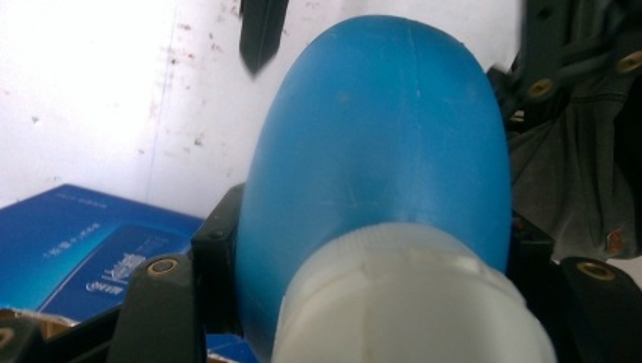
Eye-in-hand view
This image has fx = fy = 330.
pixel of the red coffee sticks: Not found
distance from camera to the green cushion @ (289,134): Green cushion not found
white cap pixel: (408,303)
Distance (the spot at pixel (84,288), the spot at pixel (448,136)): 0.250 m
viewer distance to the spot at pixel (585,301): 0.068 m
